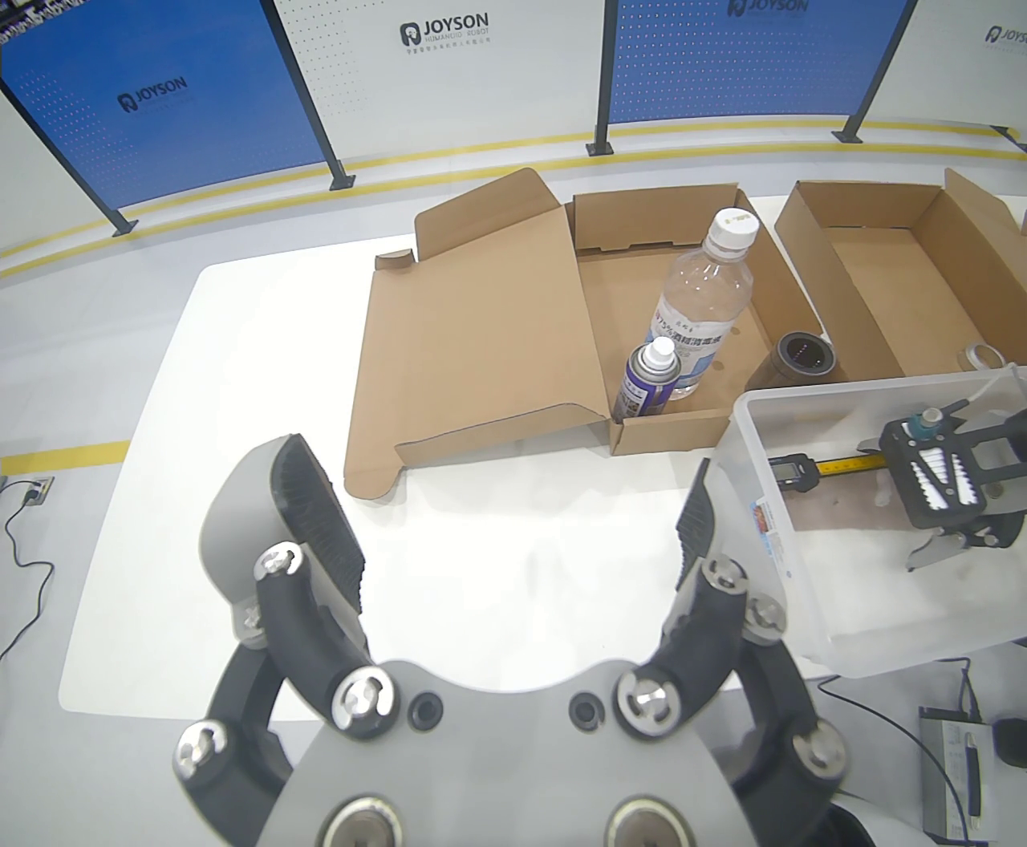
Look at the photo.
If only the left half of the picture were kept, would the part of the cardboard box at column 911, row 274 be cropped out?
yes

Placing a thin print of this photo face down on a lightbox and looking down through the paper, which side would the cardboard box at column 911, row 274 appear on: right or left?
left

